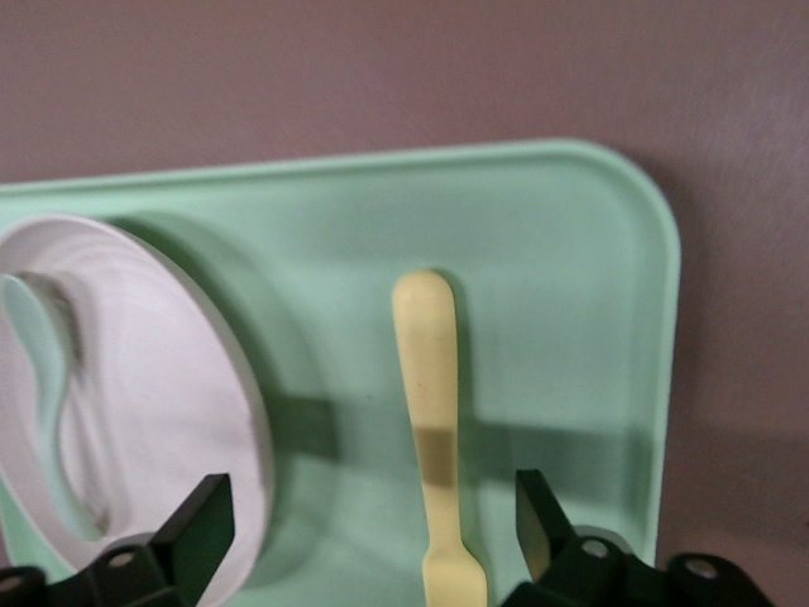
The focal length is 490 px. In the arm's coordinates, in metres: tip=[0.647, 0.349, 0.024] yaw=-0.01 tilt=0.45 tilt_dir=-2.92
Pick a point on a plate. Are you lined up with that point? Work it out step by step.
Plate: pixel (138, 378)
Going straight down, the gripper lands at: (409, 446)
Offset right in the image ≈ -0.145 m
Offset up in the image ≈ 0.008 m
Image right, in the arm's axes = (cos(yaw), sin(yaw)) = (cos(-0.01), sin(-0.01)) = (1.000, -0.010)
Image up, in the arm's axes = (-sin(yaw), cos(yaw)) = (0.010, 1.000)
Move = offset right * image right + offset up * image up = -0.145 * (1.000, -0.010) + 0.008 * (0.010, 1.000) = (-0.145, 0.009) m
Goal = tip + move = (0.647, 0.349) + (-0.145, 0.009) = (0.502, 0.358) m
Distance to move = sqrt((-0.145)^2 + 0.009^2) = 0.145 m
Lined up (within 0.02 m)? 0.145 >= 0.02, so no
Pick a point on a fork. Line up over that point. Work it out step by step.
Fork: pixel (430, 417)
Going straight down, the gripper lands at: (409, 446)
Offset right in the image ≈ 0.011 m
Offset up in the image ≈ 0.016 m
Image right, in the arm's axes = (cos(yaw), sin(yaw)) = (cos(-0.01), sin(-0.01)) = (1.000, -0.010)
Image up, in the arm's axes = (-sin(yaw), cos(yaw)) = (0.010, 1.000)
Move = offset right * image right + offset up * image up = 0.011 * (1.000, -0.010) + 0.016 * (0.010, 1.000) = (0.011, 0.016) m
Goal = tip + move = (0.647, 0.349) + (0.011, 0.016) = (0.658, 0.365) m
Distance to move = sqrt(0.011^2 + 0.016^2) = 0.019 m
Lined up to begin with (within 0.02 m)? 0.019 < 0.02, so yes
